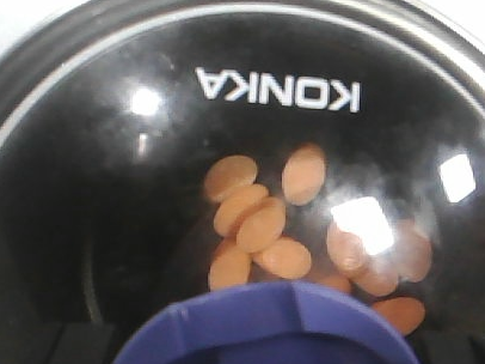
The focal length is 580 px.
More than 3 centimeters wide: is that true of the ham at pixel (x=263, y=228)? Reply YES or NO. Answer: NO
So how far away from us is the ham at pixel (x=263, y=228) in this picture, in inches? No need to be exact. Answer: 10 inches
